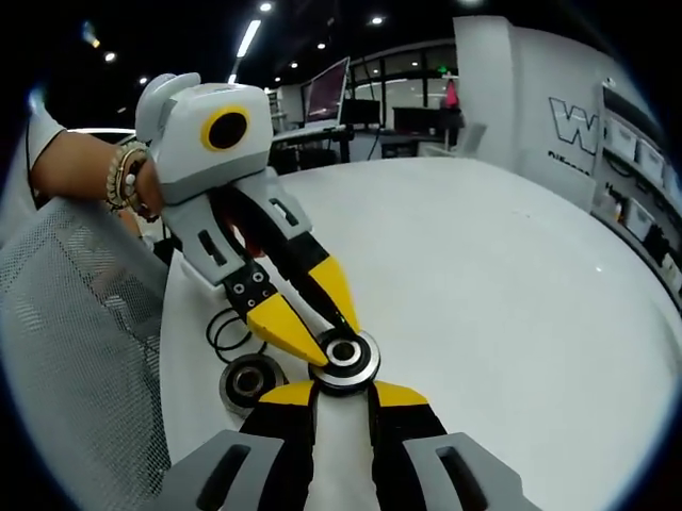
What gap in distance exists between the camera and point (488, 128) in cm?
143.0

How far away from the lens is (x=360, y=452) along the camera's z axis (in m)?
0.092

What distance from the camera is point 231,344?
148mm

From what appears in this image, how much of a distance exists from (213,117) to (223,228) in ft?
0.212

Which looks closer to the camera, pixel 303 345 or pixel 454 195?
pixel 303 345

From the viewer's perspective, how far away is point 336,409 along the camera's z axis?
0.372 feet

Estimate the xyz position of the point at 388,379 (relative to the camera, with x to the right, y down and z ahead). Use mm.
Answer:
(28, 67, 128)

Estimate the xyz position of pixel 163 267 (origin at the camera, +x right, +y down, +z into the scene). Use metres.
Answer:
(-0.253, -0.005, 0.243)

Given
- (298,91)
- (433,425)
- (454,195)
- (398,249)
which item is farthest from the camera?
(298,91)

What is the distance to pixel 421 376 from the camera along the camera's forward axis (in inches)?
5.00

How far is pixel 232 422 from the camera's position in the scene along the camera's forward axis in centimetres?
10.2

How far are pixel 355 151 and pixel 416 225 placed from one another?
185.9 cm

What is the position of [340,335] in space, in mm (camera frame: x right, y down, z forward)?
(-2, 38, 131)

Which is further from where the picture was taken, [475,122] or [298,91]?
[298,91]

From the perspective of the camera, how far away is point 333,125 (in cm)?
57.1

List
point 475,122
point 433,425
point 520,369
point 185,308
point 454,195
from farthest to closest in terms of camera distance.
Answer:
point 475,122 → point 454,195 → point 185,308 → point 520,369 → point 433,425

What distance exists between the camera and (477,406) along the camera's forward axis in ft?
0.342

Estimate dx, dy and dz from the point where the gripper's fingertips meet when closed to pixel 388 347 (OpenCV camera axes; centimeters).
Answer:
(2.6, -1.0, 2.1)

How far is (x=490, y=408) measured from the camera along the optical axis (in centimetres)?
10.1

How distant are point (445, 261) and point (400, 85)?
410.3 centimetres

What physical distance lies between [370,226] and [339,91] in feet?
1.720

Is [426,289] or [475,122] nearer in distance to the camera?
[426,289]

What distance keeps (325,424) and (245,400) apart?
4.6 cm

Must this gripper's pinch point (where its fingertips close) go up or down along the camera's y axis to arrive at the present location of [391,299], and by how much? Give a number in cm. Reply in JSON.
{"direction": "up", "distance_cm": 3.9}

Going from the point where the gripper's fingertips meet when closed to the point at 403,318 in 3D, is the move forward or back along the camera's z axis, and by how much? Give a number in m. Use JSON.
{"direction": "forward", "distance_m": 0.040}

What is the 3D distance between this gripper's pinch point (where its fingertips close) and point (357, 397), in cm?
1.5

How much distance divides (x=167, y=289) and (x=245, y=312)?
17.9 cm
